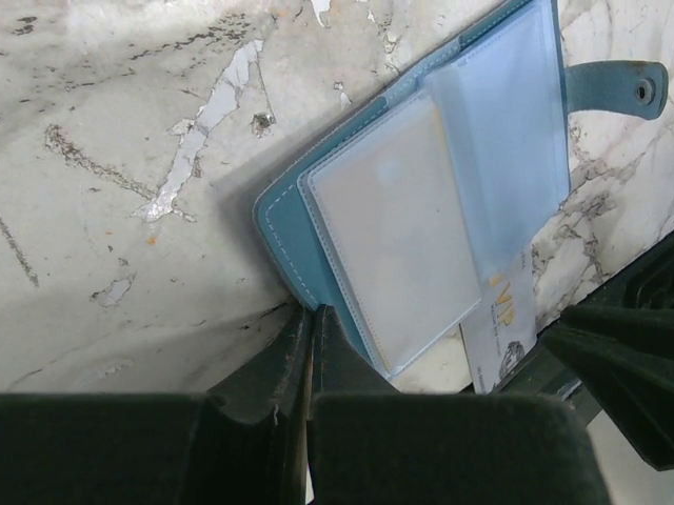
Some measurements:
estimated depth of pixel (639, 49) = 25.1 centimetres.
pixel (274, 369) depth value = 9.0 centimetres.
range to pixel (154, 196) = 11.3 centimetres.
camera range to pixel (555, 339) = 24.2 centimetres.
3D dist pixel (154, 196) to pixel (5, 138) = 3.2 centimetres.
